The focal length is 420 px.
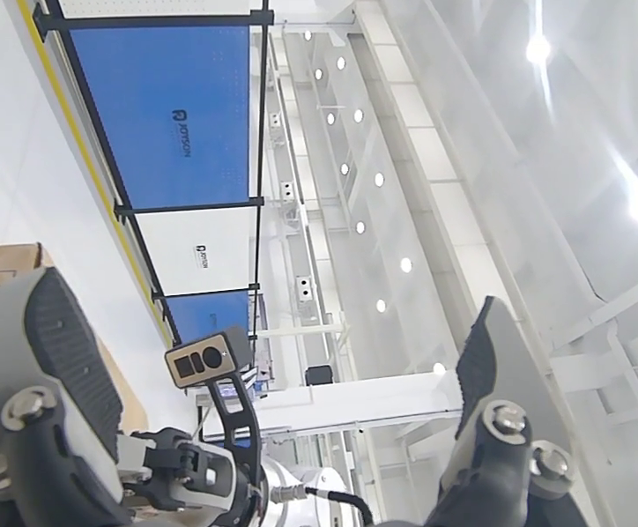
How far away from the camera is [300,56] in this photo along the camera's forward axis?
30.885 ft

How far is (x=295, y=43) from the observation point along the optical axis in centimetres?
935.6

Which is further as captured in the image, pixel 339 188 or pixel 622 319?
pixel 339 188

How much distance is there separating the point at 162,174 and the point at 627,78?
445.6 centimetres

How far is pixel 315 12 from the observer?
794.8 cm

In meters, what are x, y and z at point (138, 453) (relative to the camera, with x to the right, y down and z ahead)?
(-0.120, 0.127, 0.263)

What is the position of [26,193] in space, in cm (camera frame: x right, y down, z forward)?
(-128.3, -31.4, 171.8)

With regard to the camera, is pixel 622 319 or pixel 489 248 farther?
pixel 489 248

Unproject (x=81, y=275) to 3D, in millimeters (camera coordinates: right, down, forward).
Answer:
(-1364, 65, 2283)

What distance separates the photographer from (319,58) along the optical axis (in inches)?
366.60

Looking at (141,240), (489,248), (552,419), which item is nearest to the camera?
(552,419)

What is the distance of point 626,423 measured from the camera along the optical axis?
4.706 meters

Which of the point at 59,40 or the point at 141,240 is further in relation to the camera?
the point at 141,240

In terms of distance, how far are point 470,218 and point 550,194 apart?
124.8 centimetres

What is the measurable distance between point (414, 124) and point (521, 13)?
87.49 inches

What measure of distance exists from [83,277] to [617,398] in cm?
559.3

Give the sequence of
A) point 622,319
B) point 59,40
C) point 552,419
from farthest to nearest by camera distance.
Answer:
point 622,319 > point 59,40 > point 552,419

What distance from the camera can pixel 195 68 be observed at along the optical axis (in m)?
2.353

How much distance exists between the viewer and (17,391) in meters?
0.073

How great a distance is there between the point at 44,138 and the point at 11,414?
2348 mm

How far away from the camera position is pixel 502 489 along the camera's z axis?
7.2cm

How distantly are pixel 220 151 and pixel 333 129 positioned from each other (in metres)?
6.700

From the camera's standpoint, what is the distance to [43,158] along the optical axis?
1.910 meters
